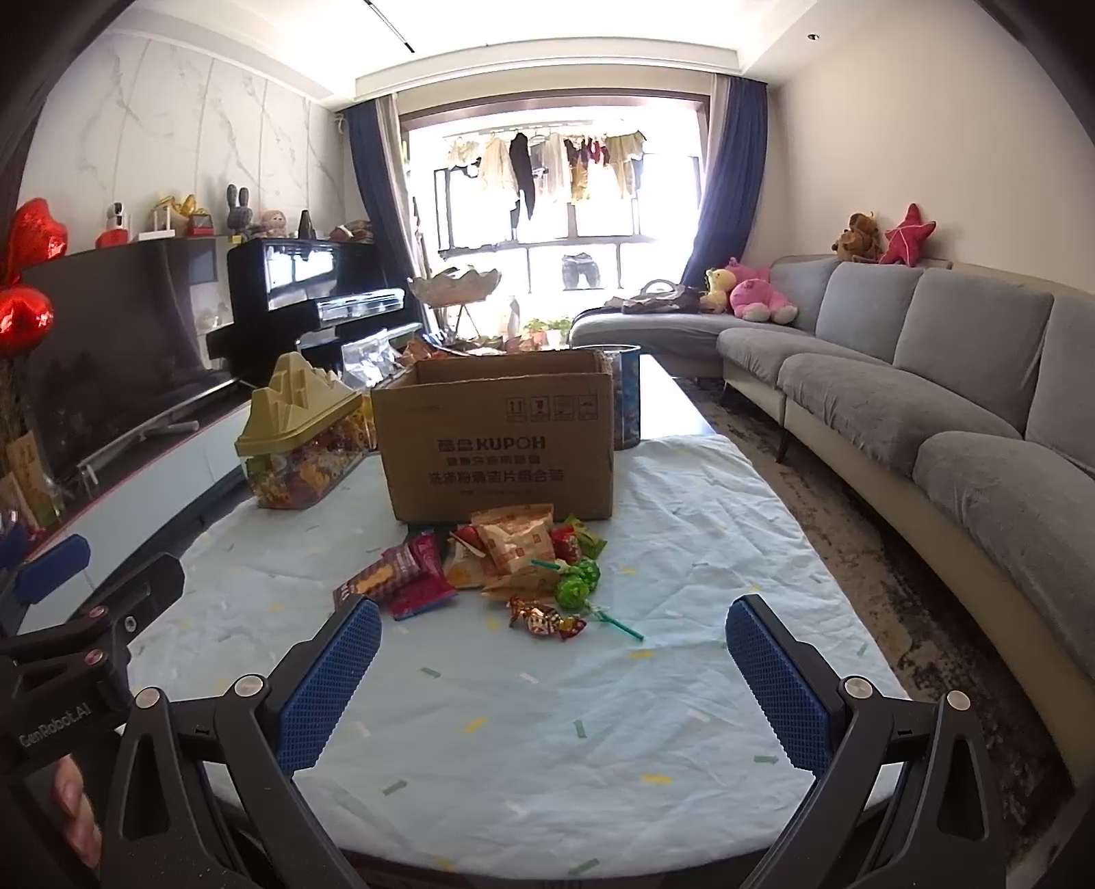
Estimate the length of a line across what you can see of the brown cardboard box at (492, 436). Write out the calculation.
Physical size ~ 22.5 cm
Opposite edges: (378, 439), (612, 433)
Apparent size = sqrt((612 - 378)**2 + (439 - 433)**2) = 234 px
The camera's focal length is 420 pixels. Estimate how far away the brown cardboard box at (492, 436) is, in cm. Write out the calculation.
Distance from the camera = focal length * physical size / apparent size = 420 * 22.5 / 234 = 40.4 cm
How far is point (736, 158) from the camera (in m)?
2.111
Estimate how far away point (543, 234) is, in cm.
380.5
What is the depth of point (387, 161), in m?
2.191
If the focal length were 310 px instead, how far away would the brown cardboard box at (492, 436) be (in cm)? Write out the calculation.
Distance from the camera = focal length * physical size / apparent size = 310 * 22.5 / 234 = 29.8 cm
